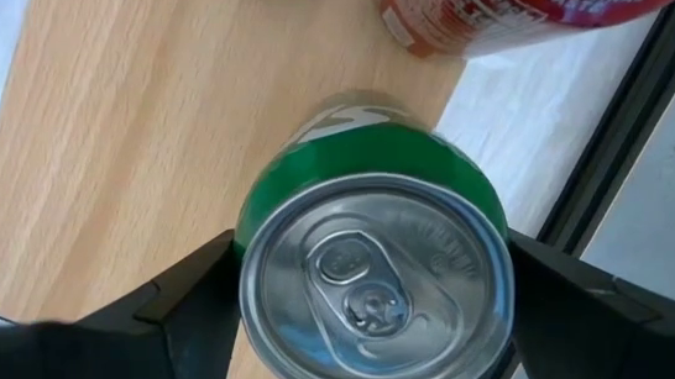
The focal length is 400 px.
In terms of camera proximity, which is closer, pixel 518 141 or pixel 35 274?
pixel 35 274

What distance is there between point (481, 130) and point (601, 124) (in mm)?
77

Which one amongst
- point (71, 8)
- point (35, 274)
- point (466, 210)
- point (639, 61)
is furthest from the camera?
point (639, 61)

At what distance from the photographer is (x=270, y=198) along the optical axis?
8.7 cm

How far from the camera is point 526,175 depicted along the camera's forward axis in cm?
25.3

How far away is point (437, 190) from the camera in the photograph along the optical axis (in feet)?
0.272

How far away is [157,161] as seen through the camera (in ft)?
0.664

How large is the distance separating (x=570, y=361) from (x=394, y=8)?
135 mm

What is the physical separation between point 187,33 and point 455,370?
0.183 meters

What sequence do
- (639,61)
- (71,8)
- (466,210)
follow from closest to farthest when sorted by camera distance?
1. (466,210)
2. (71,8)
3. (639,61)

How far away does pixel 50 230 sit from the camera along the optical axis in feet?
0.673

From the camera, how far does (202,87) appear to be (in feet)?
0.645

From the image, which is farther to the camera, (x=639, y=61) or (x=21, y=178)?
(x=639, y=61)

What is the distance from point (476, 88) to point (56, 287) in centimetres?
26.2

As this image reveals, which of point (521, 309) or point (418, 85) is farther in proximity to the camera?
point (418, 85)

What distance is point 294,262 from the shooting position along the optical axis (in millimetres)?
86

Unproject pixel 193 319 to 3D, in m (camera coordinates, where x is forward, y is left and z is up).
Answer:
(0.073, 0.027, -0.024)

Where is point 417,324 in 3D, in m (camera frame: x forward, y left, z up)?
(0.090, -0.018, -0.030)

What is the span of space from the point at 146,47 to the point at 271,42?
0.199ft

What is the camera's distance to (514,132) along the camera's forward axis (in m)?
0.246

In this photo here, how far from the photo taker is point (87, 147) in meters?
0.198

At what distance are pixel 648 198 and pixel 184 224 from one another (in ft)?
0.948

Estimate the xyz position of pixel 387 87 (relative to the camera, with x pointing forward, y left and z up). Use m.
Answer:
(0.197, -0.024, 0.050)
